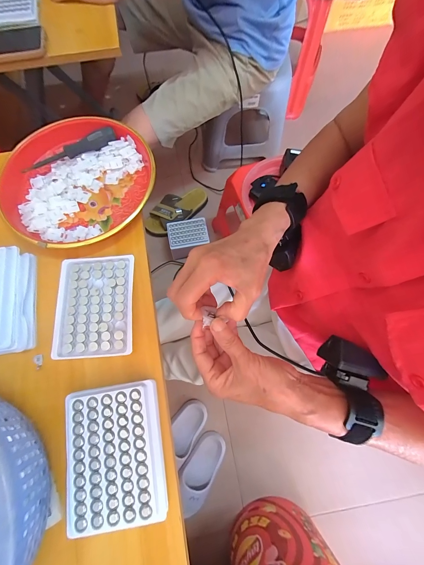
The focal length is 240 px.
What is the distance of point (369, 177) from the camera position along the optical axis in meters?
0.210

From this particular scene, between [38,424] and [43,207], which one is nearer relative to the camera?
[38,424]

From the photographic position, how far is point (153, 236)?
84.7 cm

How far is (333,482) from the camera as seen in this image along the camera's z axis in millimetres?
699

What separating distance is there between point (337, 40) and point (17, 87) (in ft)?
5.711

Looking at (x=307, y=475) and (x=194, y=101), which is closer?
(x=194, y=101)

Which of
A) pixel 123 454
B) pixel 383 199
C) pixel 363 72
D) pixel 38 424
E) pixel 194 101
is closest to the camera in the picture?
pixel 383 199

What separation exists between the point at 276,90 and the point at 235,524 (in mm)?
1260

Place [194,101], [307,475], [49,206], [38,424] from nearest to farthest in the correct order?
[38,424], [49,206], [194,101], [307,475]

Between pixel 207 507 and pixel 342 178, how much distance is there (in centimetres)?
84.2

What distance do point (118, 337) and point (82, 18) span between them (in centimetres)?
68.5

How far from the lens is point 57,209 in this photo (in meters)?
0.332

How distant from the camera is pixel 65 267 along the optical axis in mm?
307

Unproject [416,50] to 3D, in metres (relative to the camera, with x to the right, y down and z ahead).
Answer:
(0.144, -0.164, 0.182)

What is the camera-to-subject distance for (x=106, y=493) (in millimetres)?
216

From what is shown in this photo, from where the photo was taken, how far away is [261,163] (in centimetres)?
65.7

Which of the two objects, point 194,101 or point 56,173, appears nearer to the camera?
point 56,173

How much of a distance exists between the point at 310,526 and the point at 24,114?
130.7 centimetres

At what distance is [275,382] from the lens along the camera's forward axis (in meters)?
0.216

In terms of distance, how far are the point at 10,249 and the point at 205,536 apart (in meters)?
0.838

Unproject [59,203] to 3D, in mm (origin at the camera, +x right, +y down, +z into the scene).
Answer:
(-222, -114, 336)

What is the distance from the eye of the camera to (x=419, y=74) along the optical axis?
188 mm

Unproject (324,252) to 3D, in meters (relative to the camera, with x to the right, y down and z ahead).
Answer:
(0.132, -0.034, 0.287)
